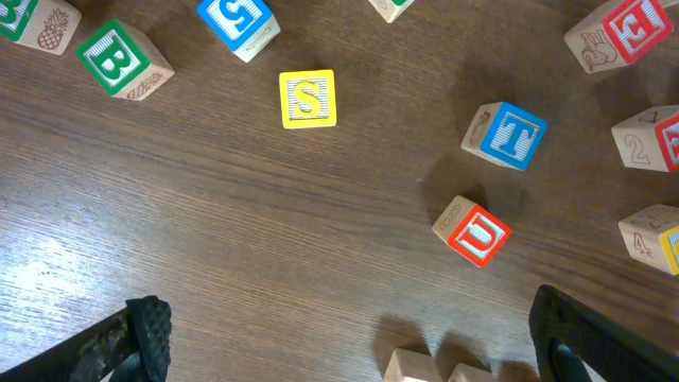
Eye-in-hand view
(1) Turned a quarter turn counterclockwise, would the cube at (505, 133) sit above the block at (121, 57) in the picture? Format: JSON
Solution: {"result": "yes"}
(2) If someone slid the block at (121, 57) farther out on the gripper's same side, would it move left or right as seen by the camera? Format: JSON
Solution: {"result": "left"}
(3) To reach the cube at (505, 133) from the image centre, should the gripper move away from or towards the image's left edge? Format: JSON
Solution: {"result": "away from"}
